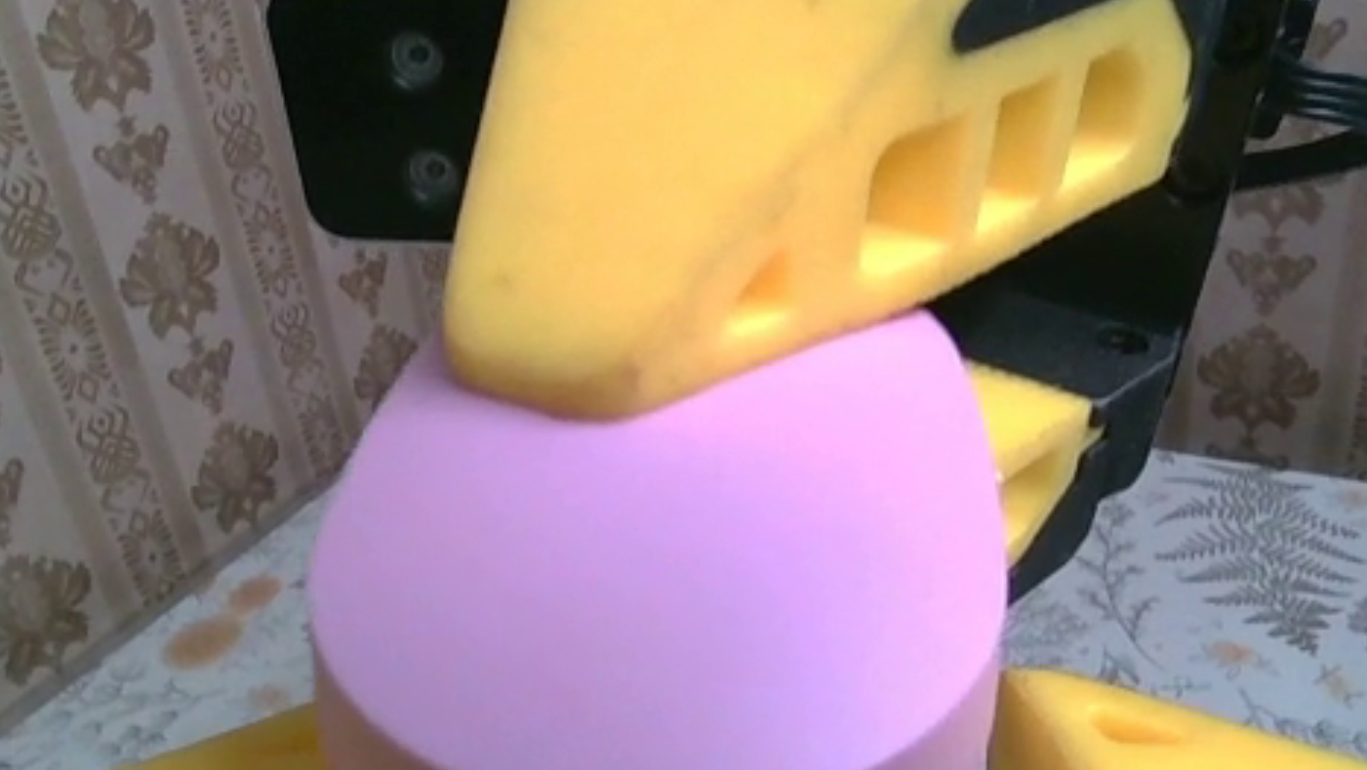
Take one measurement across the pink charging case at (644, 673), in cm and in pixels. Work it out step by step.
Physical size ≈ 3.5 cm
Edges: (319, 691), (994, 654)
Size in pixels = √((994 − 319)² + (691 − 654)²) = 676 px
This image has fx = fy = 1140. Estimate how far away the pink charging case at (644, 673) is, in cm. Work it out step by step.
Depth = focal length × physical size ÷ size in pixels = 1140 × 3.5 ÷ 676 = 5.9 cm
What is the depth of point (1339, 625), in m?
0.527
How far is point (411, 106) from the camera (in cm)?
16.2
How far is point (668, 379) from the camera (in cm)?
7.1
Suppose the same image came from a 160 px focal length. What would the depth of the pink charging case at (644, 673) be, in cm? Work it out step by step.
Depth = focal length × physical size ÷ size in pixels = 160 × 3.5 ÷ 676 = 0.8 cm
